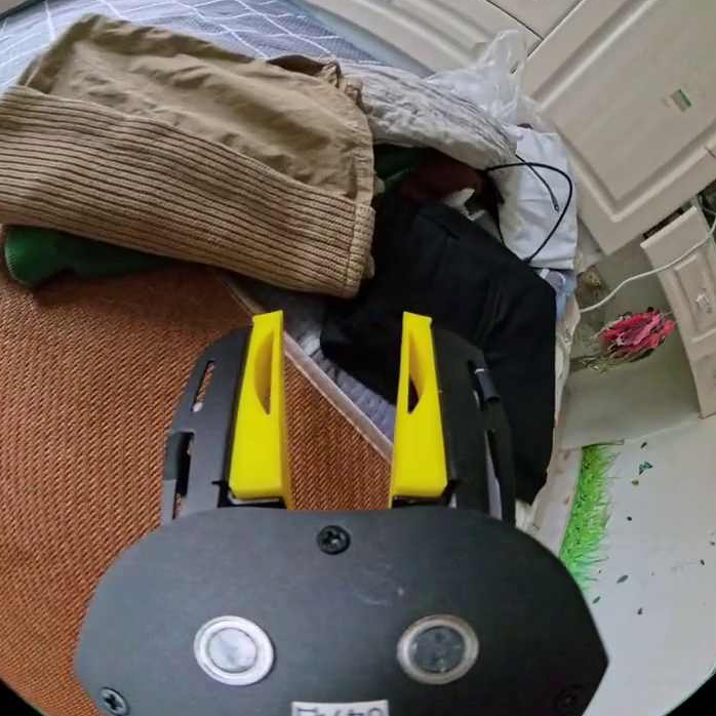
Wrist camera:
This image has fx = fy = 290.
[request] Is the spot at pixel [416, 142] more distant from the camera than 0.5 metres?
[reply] nope
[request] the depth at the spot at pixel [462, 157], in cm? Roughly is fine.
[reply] The camera is 30 centimetres from the spot at pixel [462, 157].
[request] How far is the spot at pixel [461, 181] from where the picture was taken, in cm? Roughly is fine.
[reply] The spot at pixel [461, 181] sits about 31 centimetres away.
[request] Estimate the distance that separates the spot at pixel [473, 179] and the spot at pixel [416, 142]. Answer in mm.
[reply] Close to 96 millimetres.
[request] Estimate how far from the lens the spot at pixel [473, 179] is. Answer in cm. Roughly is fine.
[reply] 31 centimetres from the camera.
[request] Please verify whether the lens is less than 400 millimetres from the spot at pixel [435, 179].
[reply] yep
